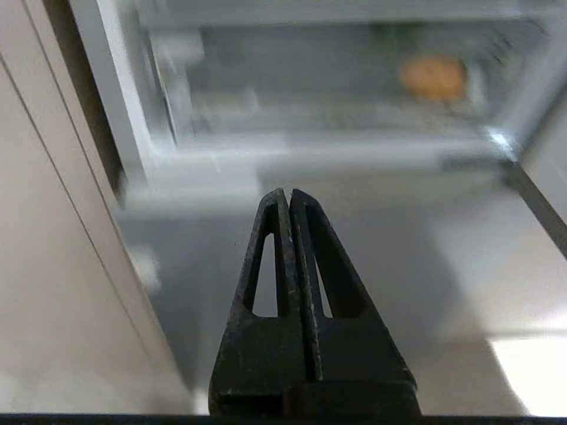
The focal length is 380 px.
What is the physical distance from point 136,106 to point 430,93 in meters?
0.434

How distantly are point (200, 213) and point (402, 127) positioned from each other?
1.041ft

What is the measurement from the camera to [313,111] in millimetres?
587

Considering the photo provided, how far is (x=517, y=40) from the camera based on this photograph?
487mm

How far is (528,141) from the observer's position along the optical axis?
47.7 cm

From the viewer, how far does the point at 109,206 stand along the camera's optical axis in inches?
25.13

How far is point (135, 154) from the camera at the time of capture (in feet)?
1.753

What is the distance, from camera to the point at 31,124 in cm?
50.7

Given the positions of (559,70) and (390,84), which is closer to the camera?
(559,70)

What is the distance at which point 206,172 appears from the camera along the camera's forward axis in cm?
54.1

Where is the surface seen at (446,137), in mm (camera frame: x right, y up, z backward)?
(232, 107, -558)

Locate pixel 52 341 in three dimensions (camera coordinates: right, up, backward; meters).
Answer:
(-0.573, -0.320, -0.896)

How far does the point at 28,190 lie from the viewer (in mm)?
585

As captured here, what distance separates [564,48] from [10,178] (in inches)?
29.37

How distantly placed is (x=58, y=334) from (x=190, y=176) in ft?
2.115

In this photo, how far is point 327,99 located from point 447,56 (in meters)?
0.181

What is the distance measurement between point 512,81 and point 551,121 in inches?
3.55

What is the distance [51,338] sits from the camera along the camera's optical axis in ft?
2.911

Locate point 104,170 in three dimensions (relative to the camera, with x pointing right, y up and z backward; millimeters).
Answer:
(-281, 66, -579)

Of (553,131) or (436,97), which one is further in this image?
(436,97)
